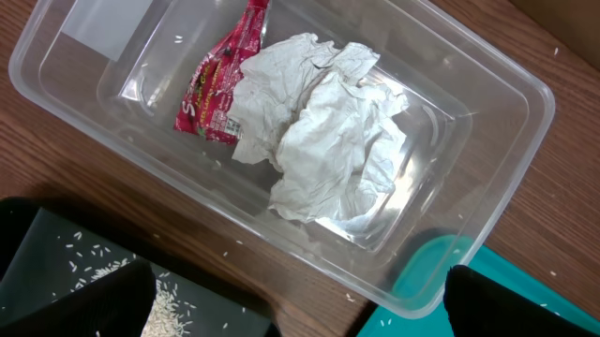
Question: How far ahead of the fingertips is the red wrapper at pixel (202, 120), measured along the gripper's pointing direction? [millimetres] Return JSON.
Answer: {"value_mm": 188}

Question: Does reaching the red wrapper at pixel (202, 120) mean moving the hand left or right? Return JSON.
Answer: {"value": "left"}

